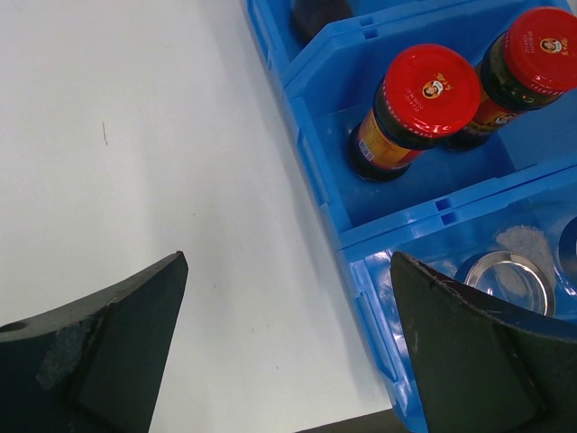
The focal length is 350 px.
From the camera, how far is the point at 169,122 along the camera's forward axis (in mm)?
360

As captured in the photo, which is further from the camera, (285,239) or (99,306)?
(285,239)

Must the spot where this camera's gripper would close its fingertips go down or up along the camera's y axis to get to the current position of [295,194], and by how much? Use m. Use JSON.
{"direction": "up", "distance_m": 0.043}

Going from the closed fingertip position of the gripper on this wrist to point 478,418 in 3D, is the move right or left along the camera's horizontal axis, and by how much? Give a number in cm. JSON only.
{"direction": "right", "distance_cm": 4.2}

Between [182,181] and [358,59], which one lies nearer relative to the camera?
[358,59]

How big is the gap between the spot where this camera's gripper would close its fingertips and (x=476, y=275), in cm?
16.6

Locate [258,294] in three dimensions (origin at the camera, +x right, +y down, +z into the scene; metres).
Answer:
(-0.032, 0.071, 0.336)

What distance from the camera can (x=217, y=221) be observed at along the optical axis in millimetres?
345

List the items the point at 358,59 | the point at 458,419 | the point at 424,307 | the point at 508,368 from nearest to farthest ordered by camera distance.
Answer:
the point at 508,368
the point at 458,419
the point at 424,307
the point at 358,59

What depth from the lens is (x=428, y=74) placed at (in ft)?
0.78

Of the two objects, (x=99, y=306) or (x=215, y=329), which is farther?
(x=215, y=329)

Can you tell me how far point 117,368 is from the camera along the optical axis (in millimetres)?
97

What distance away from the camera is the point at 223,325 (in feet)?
1.07

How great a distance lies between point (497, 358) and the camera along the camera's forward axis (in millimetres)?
66

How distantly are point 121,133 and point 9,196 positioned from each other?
118 mm

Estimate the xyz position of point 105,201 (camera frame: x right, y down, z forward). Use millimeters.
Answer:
(-181, -17, 339)

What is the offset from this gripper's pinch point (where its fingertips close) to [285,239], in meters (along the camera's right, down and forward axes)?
(-0.004, 0.002, 0.198)

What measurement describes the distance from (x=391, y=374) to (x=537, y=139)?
10.48 inches

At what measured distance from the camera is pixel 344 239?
0.960ft

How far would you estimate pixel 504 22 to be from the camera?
12.10 inches

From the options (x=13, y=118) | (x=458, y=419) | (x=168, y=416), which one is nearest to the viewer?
(x=458, y=419)

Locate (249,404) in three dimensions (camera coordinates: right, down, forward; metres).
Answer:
(-0.038, 0.167, 0.317)

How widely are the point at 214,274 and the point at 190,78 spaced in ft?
0.68

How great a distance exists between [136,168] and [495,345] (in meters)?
0.35

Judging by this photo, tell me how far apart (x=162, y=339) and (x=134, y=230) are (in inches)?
9.30

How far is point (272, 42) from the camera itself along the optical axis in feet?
1.07

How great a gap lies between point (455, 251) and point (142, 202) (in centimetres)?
31.6
